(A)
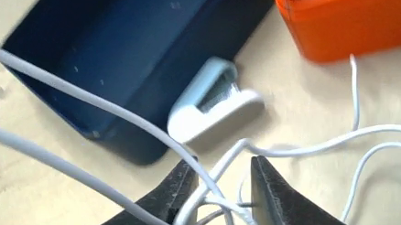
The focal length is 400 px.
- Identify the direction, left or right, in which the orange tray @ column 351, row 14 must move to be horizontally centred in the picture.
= left
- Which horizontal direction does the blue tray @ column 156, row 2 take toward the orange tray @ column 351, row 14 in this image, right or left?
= right
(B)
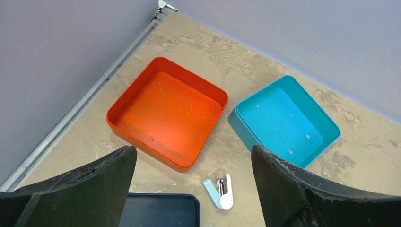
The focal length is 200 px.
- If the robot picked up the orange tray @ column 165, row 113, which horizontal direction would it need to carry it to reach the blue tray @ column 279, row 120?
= right
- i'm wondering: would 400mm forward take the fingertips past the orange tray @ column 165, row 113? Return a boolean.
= true
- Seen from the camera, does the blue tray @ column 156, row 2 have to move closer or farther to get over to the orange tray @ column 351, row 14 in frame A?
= closer
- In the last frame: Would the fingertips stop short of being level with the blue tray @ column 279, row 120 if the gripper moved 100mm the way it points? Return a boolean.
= true
